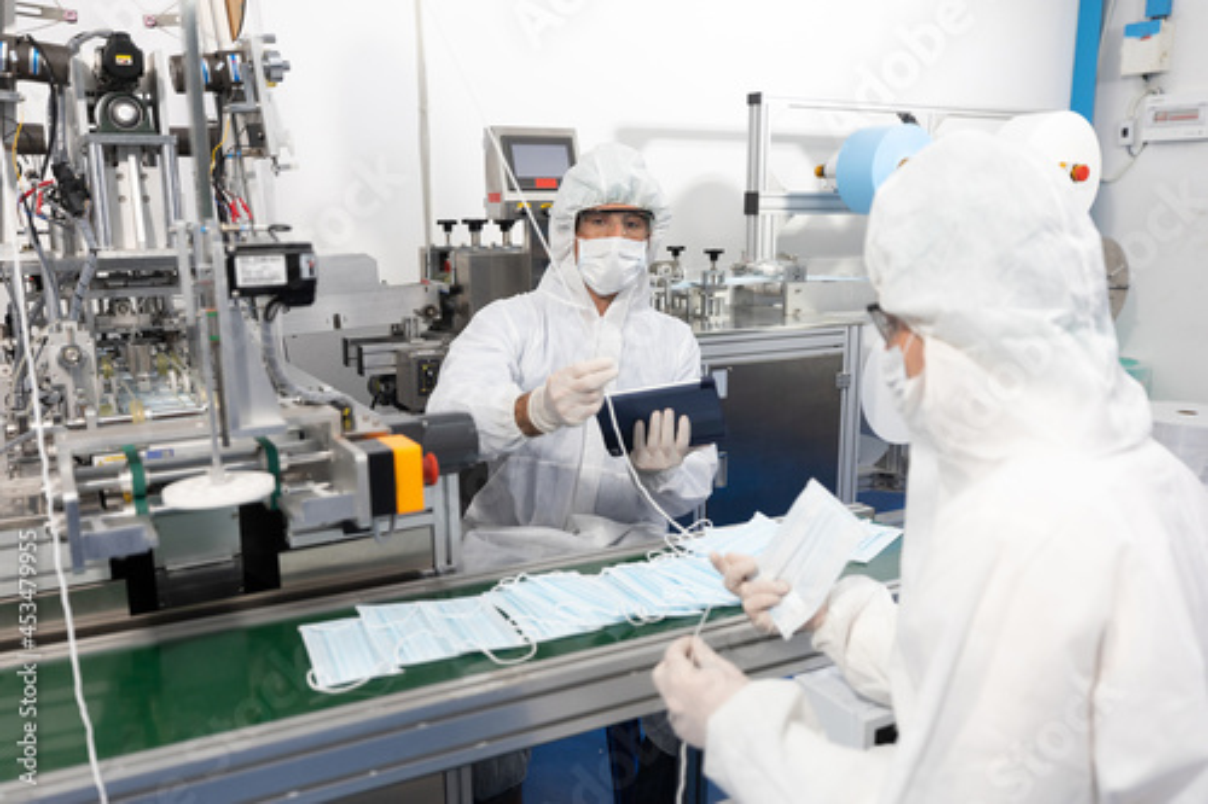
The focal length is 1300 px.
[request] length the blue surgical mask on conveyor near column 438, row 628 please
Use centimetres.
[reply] Best guess, 20 centimeters.
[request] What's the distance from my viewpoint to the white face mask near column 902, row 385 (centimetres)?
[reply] Roughly 132 centimeters.
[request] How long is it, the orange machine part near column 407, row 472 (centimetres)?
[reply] Around 9 centimeters, longest side.
